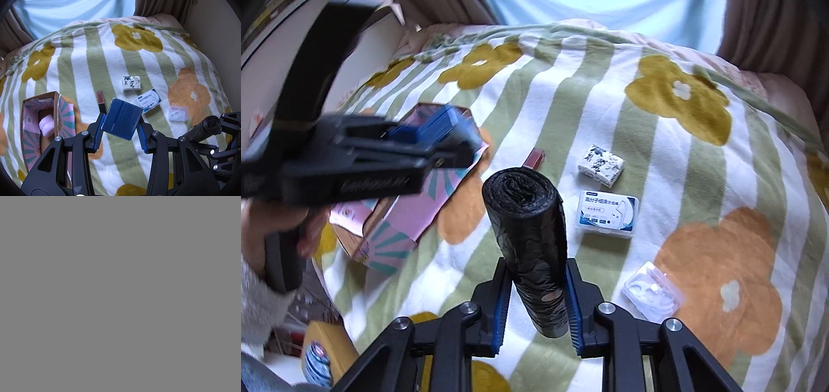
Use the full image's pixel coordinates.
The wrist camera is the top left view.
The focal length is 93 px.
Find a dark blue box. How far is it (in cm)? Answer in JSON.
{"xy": [122, 119], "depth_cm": 9.8}
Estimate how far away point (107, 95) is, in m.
0.318
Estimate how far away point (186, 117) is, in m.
0.276
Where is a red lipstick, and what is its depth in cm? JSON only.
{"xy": [100, 99], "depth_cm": 30.4}
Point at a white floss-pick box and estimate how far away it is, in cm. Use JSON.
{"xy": [148, 100], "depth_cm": 28.3}
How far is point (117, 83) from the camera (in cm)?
33.3
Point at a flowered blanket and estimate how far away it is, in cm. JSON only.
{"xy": [93, 63], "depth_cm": 34.6}
